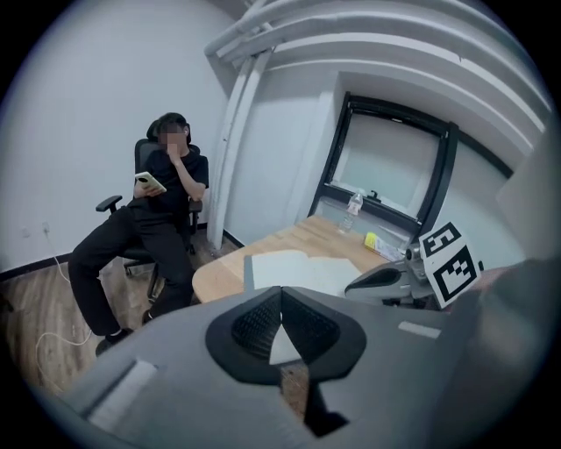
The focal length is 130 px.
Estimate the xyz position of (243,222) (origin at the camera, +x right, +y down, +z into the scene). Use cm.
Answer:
(-39.5, -1.3, 139.9)

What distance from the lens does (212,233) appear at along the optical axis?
4.465 feet

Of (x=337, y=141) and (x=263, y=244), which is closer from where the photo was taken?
(x=263, y=244)

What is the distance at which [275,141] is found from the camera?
3.286ft

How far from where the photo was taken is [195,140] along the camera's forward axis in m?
1.071

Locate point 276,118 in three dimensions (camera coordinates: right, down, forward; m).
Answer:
(-0.028, -0.887, 0.952)

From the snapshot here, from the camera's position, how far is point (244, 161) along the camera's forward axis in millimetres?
1237

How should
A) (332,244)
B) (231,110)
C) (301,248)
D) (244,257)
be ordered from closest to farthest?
(244,257), (301,248), (332,244), (231,110)

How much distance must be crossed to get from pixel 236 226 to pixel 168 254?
981 mm

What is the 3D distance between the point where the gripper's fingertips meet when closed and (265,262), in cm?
18.5

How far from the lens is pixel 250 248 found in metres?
0.322

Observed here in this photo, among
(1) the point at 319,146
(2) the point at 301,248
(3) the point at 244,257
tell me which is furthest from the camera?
(1) the point at 319,146

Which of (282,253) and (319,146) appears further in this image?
(319,146)

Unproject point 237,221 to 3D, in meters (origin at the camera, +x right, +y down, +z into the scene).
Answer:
(-0.471, -0.023, 1.450)

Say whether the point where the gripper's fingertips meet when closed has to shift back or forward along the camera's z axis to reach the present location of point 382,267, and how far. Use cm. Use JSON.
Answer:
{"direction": "forward", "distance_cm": 8.1}

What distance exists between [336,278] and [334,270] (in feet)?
0.093

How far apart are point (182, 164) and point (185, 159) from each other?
0.105 meters

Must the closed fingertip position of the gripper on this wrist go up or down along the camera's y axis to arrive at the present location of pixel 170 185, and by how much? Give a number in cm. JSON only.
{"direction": "up", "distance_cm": 29.3}

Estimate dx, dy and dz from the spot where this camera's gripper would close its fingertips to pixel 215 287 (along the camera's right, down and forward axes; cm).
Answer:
(-11.6, 5.3, 8.7)

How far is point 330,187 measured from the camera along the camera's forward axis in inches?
42.60

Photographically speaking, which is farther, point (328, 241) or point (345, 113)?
point (345, 113)

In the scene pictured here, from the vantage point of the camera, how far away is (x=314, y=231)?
544mm

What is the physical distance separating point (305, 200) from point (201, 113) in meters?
1.340

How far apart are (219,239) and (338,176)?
4.401 feet

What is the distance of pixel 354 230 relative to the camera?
108.6cm

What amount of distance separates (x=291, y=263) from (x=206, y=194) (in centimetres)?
135.8

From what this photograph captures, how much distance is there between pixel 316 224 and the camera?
631mm
